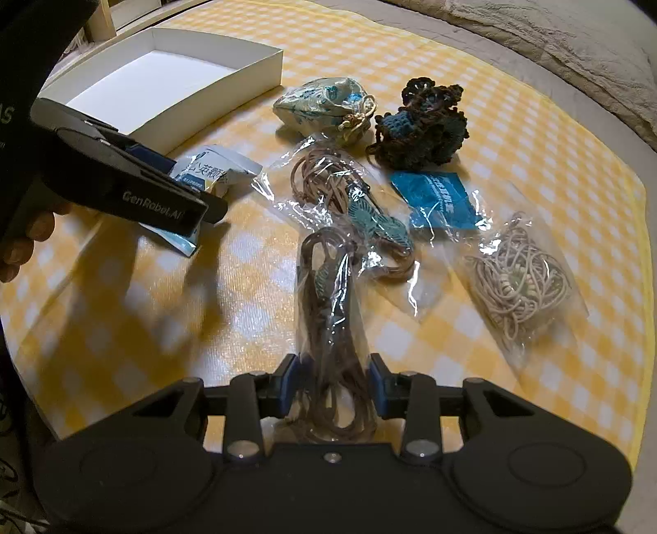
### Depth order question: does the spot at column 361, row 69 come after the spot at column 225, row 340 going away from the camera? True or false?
true

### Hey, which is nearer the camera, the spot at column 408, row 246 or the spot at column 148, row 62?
the spot at column 408, row 246

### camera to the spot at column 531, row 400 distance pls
16.7 centimeters

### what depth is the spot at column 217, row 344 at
17.3 centimeters

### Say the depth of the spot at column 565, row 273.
17.6 centimeters

